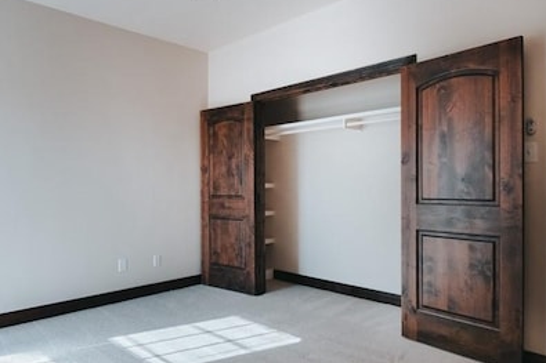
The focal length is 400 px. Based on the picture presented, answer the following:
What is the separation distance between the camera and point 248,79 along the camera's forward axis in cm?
471

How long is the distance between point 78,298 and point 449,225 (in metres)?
3.39

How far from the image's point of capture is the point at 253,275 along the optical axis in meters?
4.42

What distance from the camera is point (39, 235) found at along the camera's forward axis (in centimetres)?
354

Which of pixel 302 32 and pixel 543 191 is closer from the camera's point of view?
pixel 543 191

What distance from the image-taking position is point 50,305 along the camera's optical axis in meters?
3.59

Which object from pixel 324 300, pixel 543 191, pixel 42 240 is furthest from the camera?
pixel 324 300

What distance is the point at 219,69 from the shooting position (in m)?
5.03

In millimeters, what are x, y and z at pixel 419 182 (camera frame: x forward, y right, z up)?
(3210, 1099, -12)

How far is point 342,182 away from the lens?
468cm

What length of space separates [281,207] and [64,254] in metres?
2.67

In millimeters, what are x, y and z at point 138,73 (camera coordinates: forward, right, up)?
(4383, -1516, 1207)

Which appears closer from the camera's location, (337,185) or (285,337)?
(285,337)

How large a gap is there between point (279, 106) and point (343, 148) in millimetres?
1147

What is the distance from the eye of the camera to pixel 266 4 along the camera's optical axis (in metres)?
3.84

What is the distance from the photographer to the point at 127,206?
427 cm

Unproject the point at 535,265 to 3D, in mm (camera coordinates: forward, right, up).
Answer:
(2842, 1707, -557)

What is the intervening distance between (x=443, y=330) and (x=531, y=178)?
1221mm

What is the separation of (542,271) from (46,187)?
4.00 meters

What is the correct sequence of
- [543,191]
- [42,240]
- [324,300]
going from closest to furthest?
1. [543,191]
2. [42,240]
3. [324,300]

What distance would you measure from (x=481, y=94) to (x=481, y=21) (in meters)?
0.58

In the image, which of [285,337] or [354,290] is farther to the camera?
[354,290]

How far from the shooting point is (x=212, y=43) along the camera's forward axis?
4818 mm
